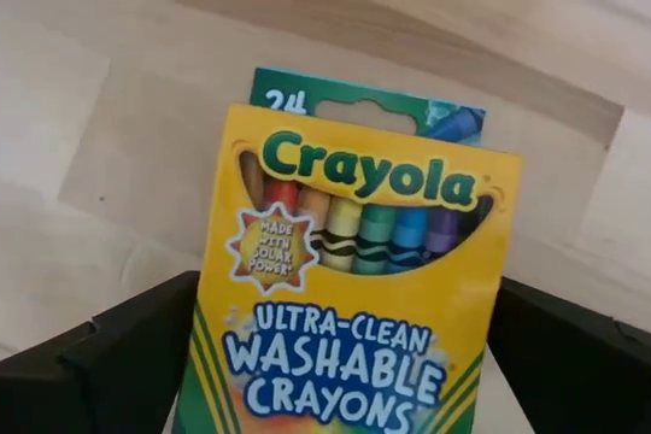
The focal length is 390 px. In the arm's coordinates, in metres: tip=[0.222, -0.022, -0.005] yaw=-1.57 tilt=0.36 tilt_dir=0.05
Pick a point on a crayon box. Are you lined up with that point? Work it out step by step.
Crayon box: at (338, 350)
Where the gripper would land: (344, 285)
Gap right in the image ≈ -0.003 m
Gap up in the image ≈ -0.009 m
Image right, in the arm's axes = (cos(yaw), sin(yaw)) = (cos(-1.57), sin(-1.57)) = (0.001, -1.000)
Image up, in the arm's axes = (-sin(yaw), cos(yaw)) = (1.000, 0.001)
Move = gap right × image right + gap up × image up = -0.003 × (0.001, -1.000) + (-0.009) × (1.000, 0.001) = (-0.009, 0.003) m
New position = tip + move = (0.222, -0.022) + (-0.009, 0.003) = (0.213, -0.019) m
Distance to move = √((-0.009)² + 0.003²) = 0.009 m
Lined up (within 0.02 m)? 0.009 < 0.02, so yes
